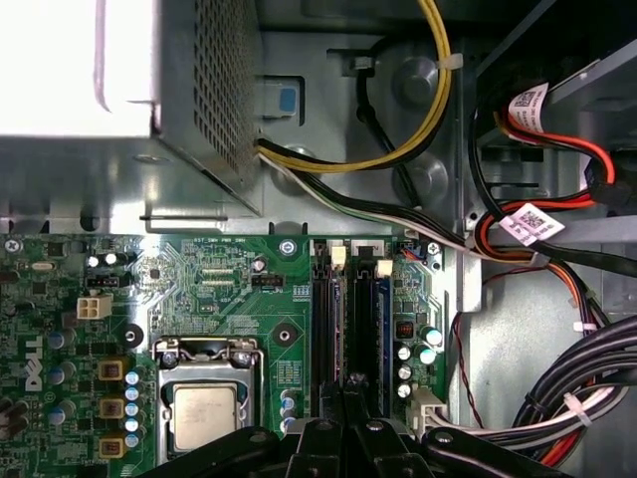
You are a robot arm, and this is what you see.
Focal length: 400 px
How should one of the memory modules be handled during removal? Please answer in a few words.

Release the latches and grip its edges.

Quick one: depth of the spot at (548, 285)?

That's 218 mm.

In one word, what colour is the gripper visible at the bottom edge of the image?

Black.

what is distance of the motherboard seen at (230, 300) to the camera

I'd say 194 mm.

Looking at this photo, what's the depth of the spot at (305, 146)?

The depth is 208 mm.

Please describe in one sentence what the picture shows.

The picture shows the inside of an open computer case, with a green Dell motherboard, a processor, memory modules, a metal power supply and bundles of cables, while a black gripper reaches in from the bottom edge.

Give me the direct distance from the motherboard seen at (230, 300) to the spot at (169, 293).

I'd say 30 mm.

